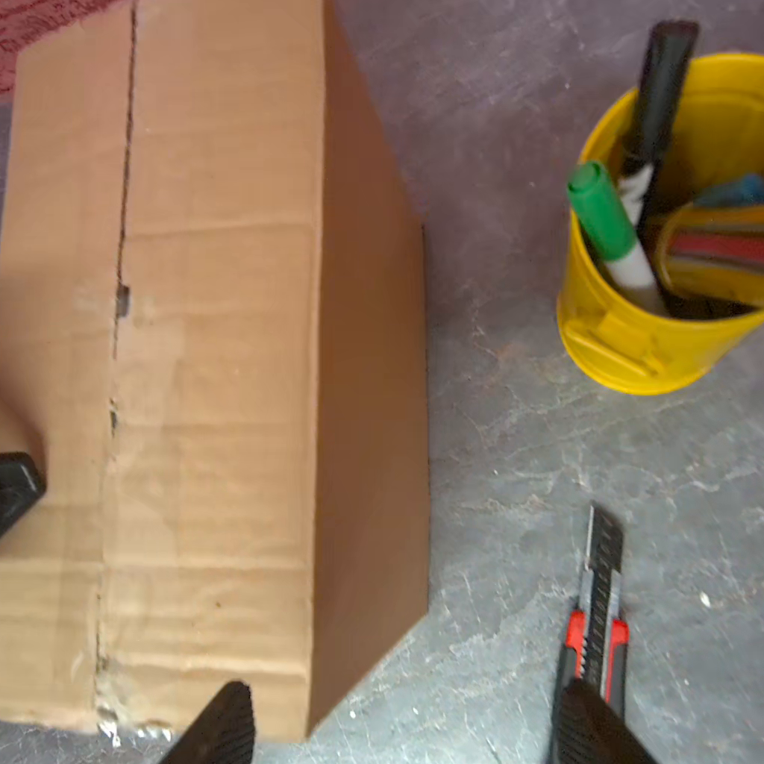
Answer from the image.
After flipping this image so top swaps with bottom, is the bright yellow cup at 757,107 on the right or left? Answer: right
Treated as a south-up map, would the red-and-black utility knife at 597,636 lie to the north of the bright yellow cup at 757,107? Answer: yes
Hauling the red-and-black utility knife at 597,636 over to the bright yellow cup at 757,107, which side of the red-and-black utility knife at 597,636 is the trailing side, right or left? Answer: left
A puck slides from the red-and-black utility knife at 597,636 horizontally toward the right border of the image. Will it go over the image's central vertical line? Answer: no
